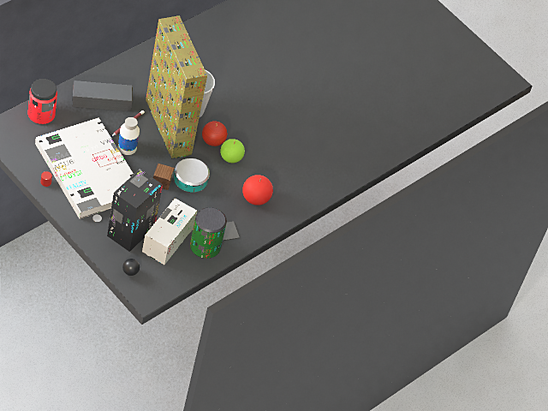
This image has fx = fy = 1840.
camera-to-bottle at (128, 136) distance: 4.45 metres.
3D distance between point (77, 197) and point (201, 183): 0.30 metres.
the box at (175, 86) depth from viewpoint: 4.38 metres.
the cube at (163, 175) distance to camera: 4.43 metres.
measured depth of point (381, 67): 4.83 metres.
